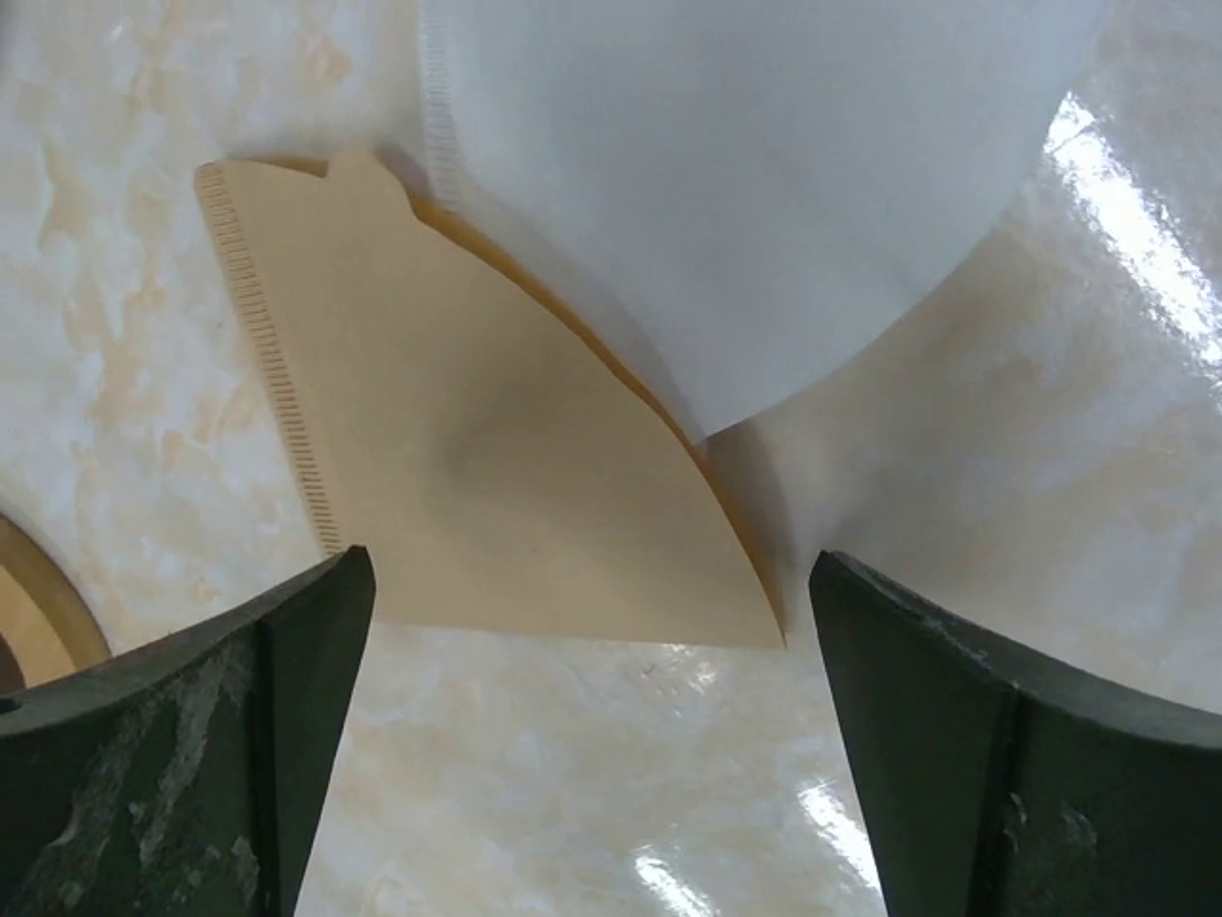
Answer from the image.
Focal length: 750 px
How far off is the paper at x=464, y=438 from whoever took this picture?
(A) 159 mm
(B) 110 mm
(A) 159 mm
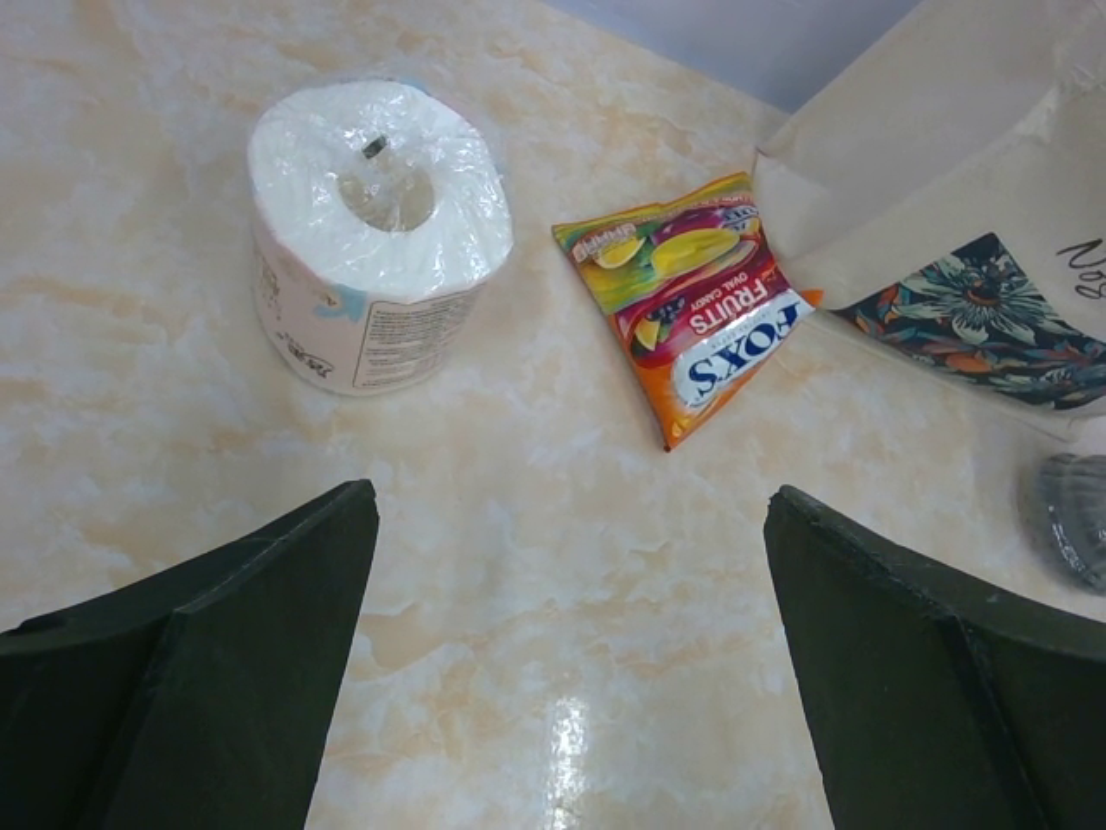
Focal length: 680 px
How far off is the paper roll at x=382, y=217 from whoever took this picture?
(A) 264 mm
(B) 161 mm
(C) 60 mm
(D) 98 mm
(A) 264 mm
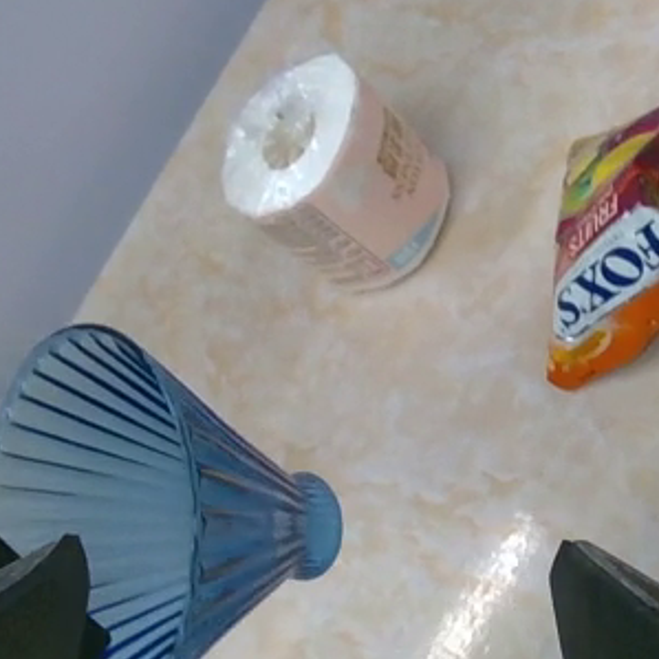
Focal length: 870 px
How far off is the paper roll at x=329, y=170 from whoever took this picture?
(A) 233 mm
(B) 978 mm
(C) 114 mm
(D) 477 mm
(D) 477 mm
